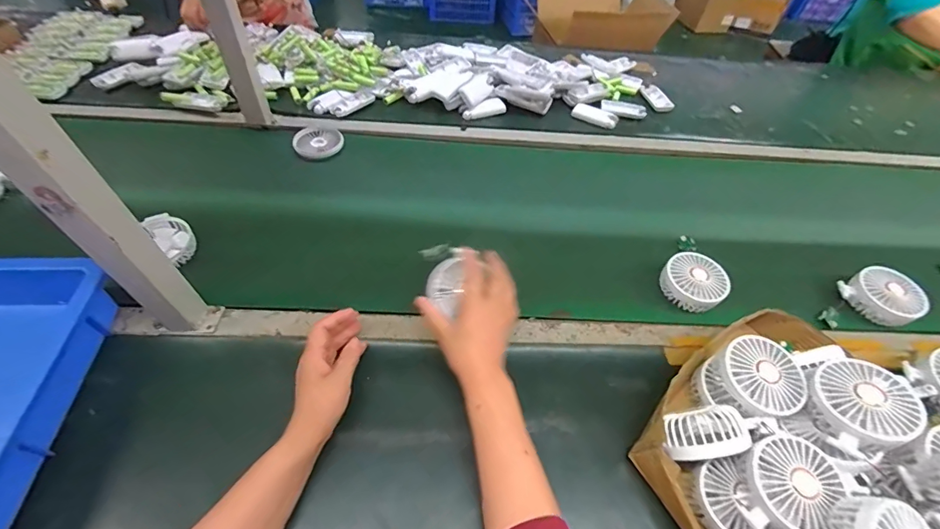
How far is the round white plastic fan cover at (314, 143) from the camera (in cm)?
78.0
